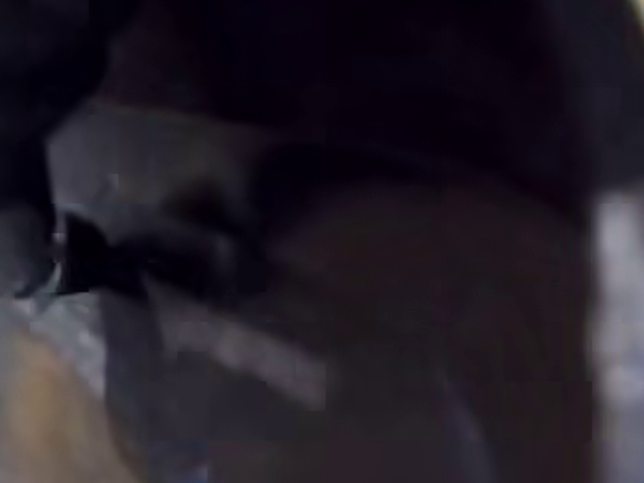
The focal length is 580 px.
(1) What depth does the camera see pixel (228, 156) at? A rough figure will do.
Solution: ~11 centimetres.
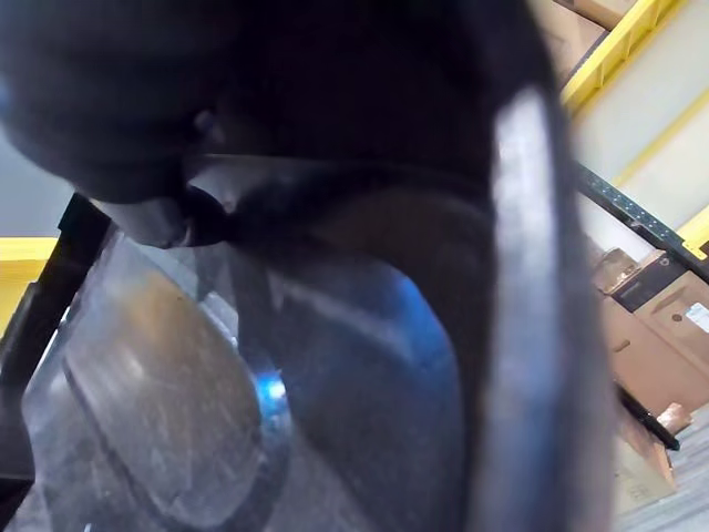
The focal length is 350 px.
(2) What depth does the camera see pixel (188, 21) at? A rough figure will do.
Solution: ~5 centimetres.
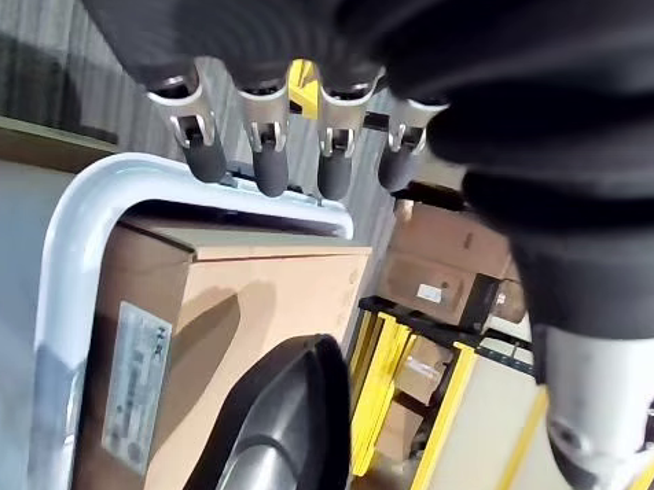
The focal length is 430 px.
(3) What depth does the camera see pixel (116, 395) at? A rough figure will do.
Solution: ~27 centimetres.
